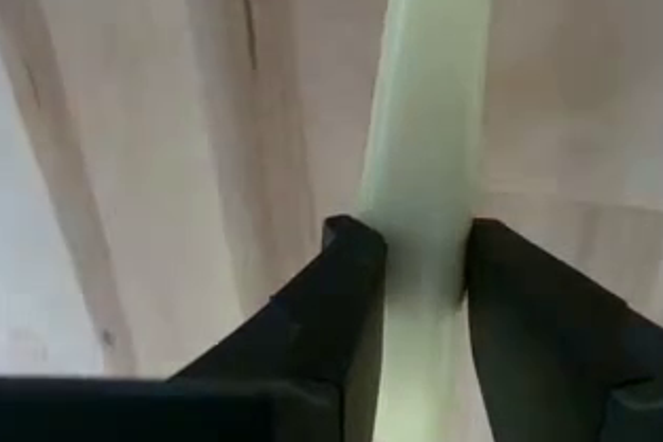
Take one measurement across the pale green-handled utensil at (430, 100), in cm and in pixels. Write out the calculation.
Actual size ≈ 1.5 cm
Edge pixels: (376, 95), (482, 106)
Size in pixels = sqrt((482 - 376)^2 + (106 - 95)^2) = 107 px
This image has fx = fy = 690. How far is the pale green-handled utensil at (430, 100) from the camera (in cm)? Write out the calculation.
Depth = focal length * actual size / size in pixels = 690 * 1.5 / 107 = 9.7 cm
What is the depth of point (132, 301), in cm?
16.9
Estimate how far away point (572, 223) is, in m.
0.127
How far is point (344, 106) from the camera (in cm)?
12.5
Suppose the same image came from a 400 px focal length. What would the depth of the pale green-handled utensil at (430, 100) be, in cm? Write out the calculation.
Depth = focal length * actual size / size in pixels = 400 * 1.5 / 107 = 5.6 cm
